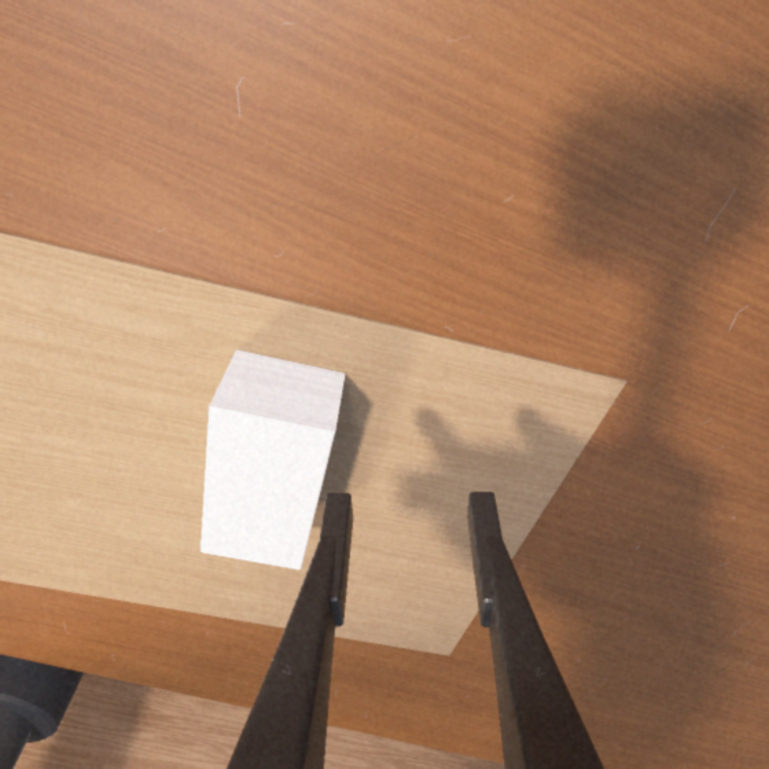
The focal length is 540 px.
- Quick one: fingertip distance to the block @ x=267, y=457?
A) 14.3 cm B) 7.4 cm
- B)
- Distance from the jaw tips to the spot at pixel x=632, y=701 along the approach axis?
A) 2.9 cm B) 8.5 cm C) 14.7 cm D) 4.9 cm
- B)
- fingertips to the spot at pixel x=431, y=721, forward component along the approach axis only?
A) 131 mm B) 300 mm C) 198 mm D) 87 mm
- D)
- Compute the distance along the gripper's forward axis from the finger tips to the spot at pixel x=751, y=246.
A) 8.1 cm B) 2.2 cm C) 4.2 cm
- A)
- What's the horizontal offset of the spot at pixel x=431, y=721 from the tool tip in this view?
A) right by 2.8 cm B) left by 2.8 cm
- A)
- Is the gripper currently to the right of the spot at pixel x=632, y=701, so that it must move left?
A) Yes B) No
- B)
